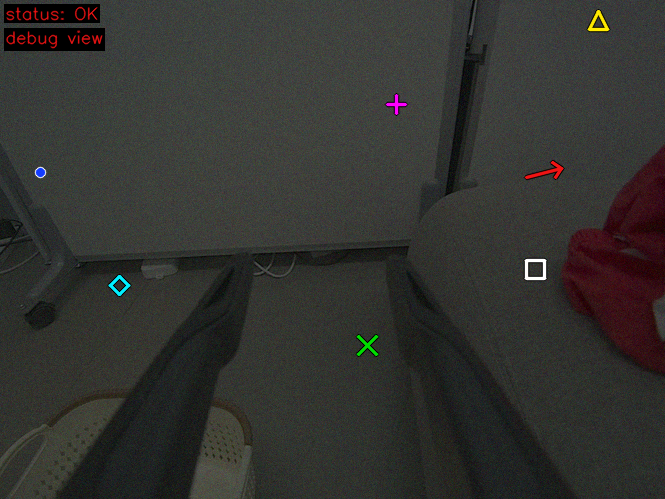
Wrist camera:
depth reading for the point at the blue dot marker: 73.9 centimetres
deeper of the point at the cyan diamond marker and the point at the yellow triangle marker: The point at the cyan diamond marker
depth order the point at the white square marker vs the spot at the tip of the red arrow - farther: The spot at the tip of the red arrow
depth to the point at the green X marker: 69.2 centimetres
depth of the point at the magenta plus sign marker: 66.2 centimetres
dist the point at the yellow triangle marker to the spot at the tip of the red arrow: 28.2 centimetres
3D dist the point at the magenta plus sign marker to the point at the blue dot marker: 81.3 centimetres
